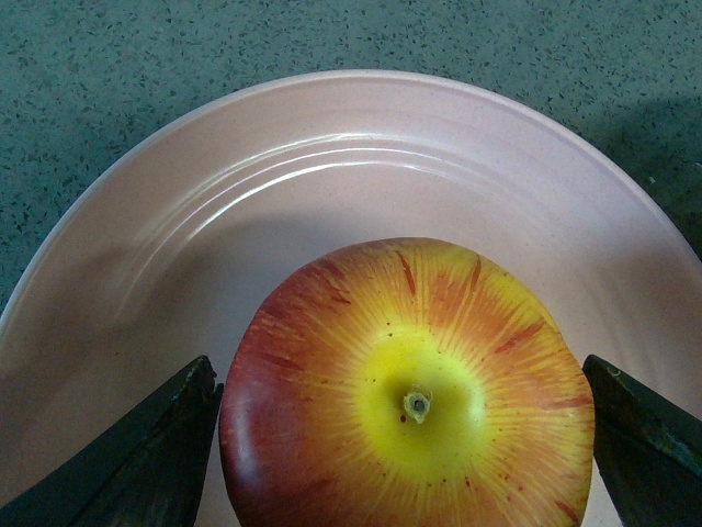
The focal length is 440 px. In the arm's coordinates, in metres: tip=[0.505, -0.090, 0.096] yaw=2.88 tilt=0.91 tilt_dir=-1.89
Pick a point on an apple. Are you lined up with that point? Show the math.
Apple: pixel (406, 389)
Where the gripper would land if lowered straight down: (389, 361)
Gap right in the picture ~ -0.003 m
Gap up in the picture ~ -0.010 m
Picture right, in the arm's axes = (cos(yaw), sin(yaw)) = (cos(2.88), sin(2.88)) = (-0.966, 0.259)
Picture up, in the arm's axes = (-sin(yaw), cos(yaw)) = (-0.259, -0.966)
Move = gap right * picture right + gap up * picture up = -0.003 * (-0.966, 0.259) + (-0.010) * (-0.259, -0.966) = (0.005, 0.009) m
Goal = tip + move = (0.505, -0.090) + (0.005, 0.009) = (0.510, -0.081) m
Distance to move = sqrt(0.005**2 + 0.009**2) = 0.010 m
Lined up (within 0.02 m)? 0.010 < 0.02, so yes
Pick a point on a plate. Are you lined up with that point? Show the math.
Plate: pixel (289, 170)
Where the gripper would land if lowered straight down: (389, 361)
Gap right in the picture ~ -0.028 m
Gap up in the picture ~ 0.065 m
Picture right, in the arm's axes = (cos(yaw), sin(yaw)) = (cos(2.88), sin(2.88)) = (-0.966, 0.259)
Picture up, in the arm's axes = (-sin(yaw), cos(yaw)) = (-0.259, -0.966)
Move = gap right * picture right + gap up * picture up = -0.028 * (-0.966, 0.259) + 0.065 * (-0.259, -0.966) = (0.010, -0.070) m
Goal = tip + move = (0.505, -0.090) + (0.010, -0.070) = (0.515, -0.160) m
Distance to move = sqrt(0.010**2 + (-0.070)**2) = 0.071 m
Lined up (within 0.02 m)? 0.071 >= 0.02, so no
